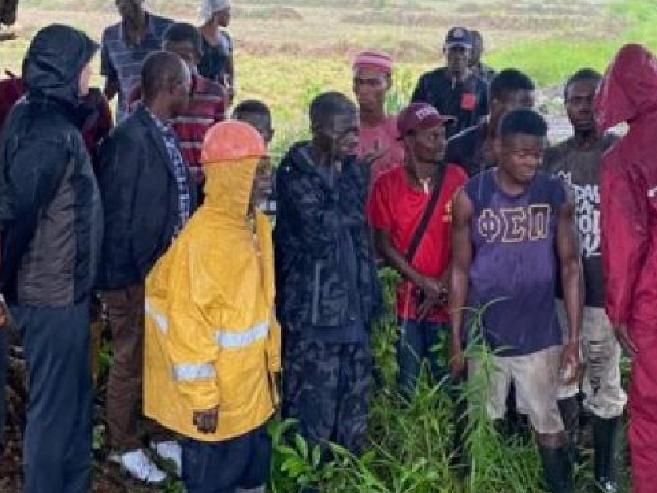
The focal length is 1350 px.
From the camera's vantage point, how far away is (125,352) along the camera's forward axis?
17.7 feet

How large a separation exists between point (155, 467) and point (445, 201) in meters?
1.55

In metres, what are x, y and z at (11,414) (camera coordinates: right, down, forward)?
(-1.27, 0.67, 5.48)

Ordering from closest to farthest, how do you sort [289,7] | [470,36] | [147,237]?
1. [147,237]
2. [470,36]
3. [289,7]

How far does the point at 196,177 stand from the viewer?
5.97m

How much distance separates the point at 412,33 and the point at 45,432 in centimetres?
3533

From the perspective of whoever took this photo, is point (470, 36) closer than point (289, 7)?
Yes

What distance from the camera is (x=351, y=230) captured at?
4.89 m

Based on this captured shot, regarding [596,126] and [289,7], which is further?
[289,7]

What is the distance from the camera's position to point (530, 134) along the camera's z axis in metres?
4.78

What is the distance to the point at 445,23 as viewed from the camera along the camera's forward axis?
4548cm

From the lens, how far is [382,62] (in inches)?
258

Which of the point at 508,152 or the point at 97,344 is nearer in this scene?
the point at 508,152

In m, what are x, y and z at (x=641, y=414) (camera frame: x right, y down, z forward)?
(1.15, 0.61, 4.91)

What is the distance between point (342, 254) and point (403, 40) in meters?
32.4

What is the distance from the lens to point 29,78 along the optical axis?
4.69 metres

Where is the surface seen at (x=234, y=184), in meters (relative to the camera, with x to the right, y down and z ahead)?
(-0.31, -0.20, 4.43)

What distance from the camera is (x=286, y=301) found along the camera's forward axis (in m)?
4.87

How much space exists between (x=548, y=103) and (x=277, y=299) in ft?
55.1

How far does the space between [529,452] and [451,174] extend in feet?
3.69

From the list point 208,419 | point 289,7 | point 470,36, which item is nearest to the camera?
point 208,419

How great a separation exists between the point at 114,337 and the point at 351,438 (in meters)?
1.09

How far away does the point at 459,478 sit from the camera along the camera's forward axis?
510 centimetres
